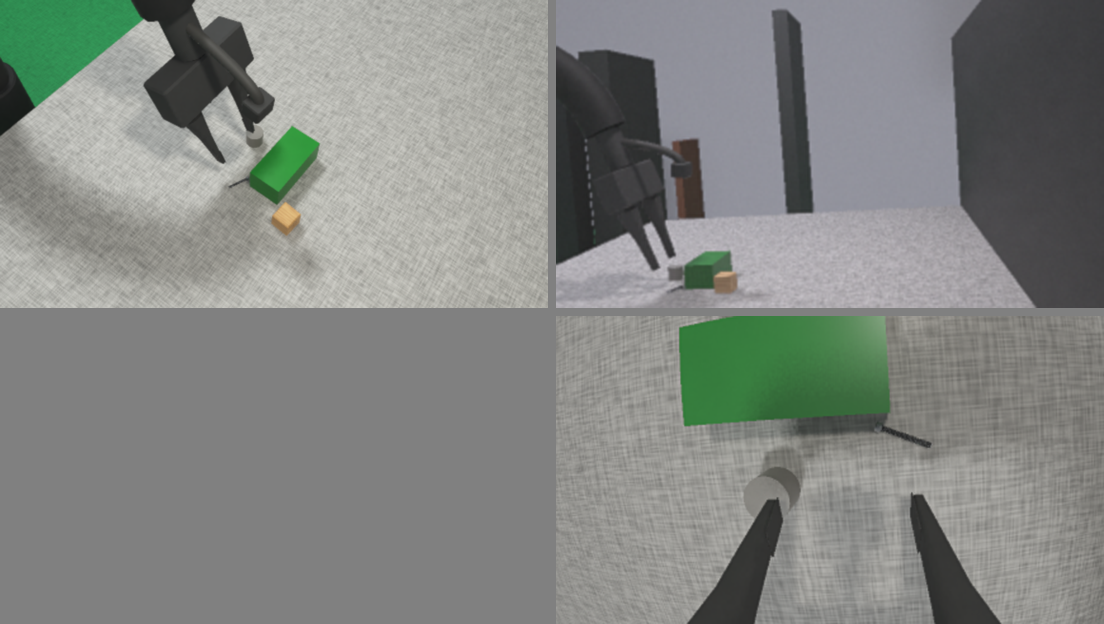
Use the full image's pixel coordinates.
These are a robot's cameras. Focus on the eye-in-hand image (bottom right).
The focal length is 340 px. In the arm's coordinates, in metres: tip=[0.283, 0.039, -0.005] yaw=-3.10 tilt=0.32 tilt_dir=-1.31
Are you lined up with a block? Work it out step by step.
Block: at (786, 365)
Where the gripper would land: (853, 484)
Gap right in the picture ≈ -0.023 m
Gap up in the picture ≈ 0.066 m
Picture right, in the arm's axes = (cos(yaw), sin(yaw)) = (cos(-3.10), sin(-3.10)) = (-0.999, -0.042)
Picture up, in the arm's axes = (-sin(yaw), cos(yaw)) = (0.042, -0.999)
Move = gap right × picture right + gap up × picture up = -0.023 × (-0.999, -0.042) + 0.066 × (0.042, -0.999) = (0.026, -0.065) m
Target = tip + move = (0.283, 0.039) + (0.026, -0.065) = (0.309, -0.026) m
Length of the move = √(0.026² + (-0.065)²) = 0.070 m
Lined up (within 0.02 m)? 0.070 ≥ 0.02, so no
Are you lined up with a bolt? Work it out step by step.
Bolt: at (902, 435)
Where the gripper would land: (853, 484)
Gap right in the picture ≈ 0.028 m
Gap up in the picture ≈ 0.028 m
Picture right, in the arm's axes = (cos(yaw), sin(yaw)) = (cos(-3.10), sin(-3.10)) = (-0.999, -0.042)
Picture up, in the arm's axes = (-sin(yaw), cos(yaw)) = (0.042, -0.999)
Move = gap right × picture right + gap up × picture up = 0.028 × (-0.999, -0.042) + 0.028 × (0.042, -0.999) = (-0.027, -0.029) m
Target = tip + move = (0.283, 0.039) + (-0.027, -0.029) = (0.256, 0.010) m
Length of the move = √((-0.027)² + (-0.029)²) = 0.040 m
Lined up (within 0.02 m)? 0.040 ≥ 0.02, so no
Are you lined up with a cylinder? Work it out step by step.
Cylinder: at (772, 487)
Where the gripper would land: (853, 484)
Gap right in the picture ≈ -0.040 m
Gap up in the picture ≈ 0.006 m
Picture right, in the arm's axes = (cos(yaw), sin(yaw)) = (cos(-3.10), sin(-3.10)) = (-0.999, -0.042)
Picture up, in the arm's axes = (-sin(yaw), cos(yaw)) = (0.042, -0.999)
Move = gap right × picture right + gap up × picture up = -0.040 × (-0.999, -0.042) + 0.006 × (0.042, -0.999) = (0.040, -0.004) m
Target = tip + move = (0.283, 0.039) + (0.040, -0.004) = (0.323, 0.035) m
Length of the move = √(0.040² + (-0.004)²) = 0.040 m
Lined up (within 0.02 m)? 0.040 ≥ 0.02, so no
